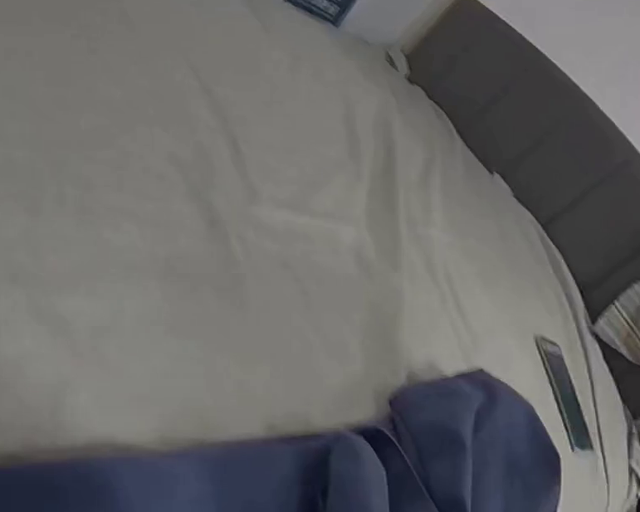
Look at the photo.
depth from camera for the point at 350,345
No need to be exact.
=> 32 centimeters
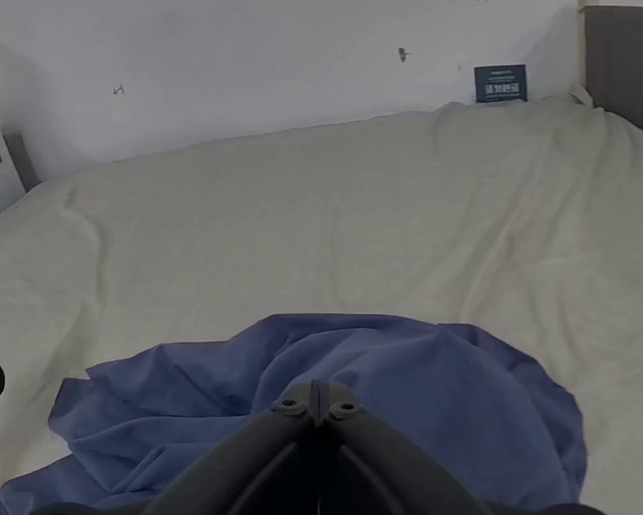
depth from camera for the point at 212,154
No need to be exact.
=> 96 centimeters
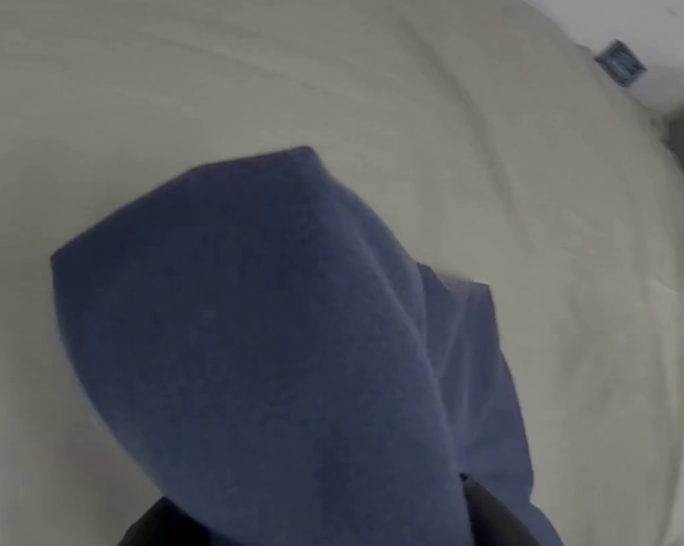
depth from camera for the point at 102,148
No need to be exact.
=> 16 centimeters
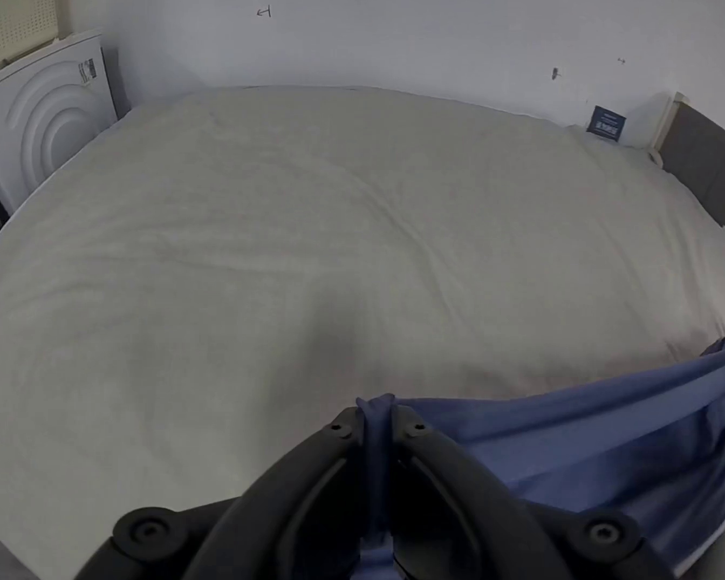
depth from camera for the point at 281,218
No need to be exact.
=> 37 centimeters
